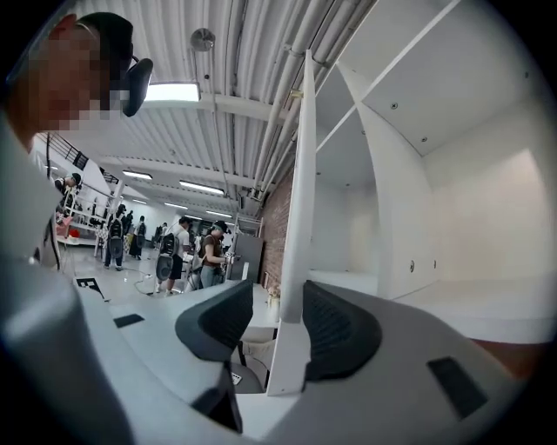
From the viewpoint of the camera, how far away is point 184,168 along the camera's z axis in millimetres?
2753

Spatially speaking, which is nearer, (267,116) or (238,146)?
(267,116)

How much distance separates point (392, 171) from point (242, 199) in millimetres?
3889

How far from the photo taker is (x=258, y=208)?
3.88m

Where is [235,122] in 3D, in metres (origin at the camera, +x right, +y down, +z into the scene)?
(-0.623, -1.383, 1.618)

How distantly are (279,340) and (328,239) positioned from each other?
344 mm

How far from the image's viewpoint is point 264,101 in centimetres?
125.5

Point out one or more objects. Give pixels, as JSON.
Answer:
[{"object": "cabinet door", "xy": [298, 200]}]

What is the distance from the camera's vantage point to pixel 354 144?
0.890 ft

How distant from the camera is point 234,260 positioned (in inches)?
89.08

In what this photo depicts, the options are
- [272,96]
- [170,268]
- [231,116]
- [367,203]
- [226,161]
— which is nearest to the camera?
[367,203]

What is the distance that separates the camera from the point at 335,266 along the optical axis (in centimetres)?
39.2

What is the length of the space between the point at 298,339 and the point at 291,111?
5.023ft

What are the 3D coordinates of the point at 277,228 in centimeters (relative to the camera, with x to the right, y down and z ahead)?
(-1.8, 14.5, 188.6)

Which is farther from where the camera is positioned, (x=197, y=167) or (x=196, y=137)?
(x=197, y=167)

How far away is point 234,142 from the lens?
2.03 metres

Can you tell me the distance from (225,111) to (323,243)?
172.6 cm

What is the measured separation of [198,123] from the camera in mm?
1577
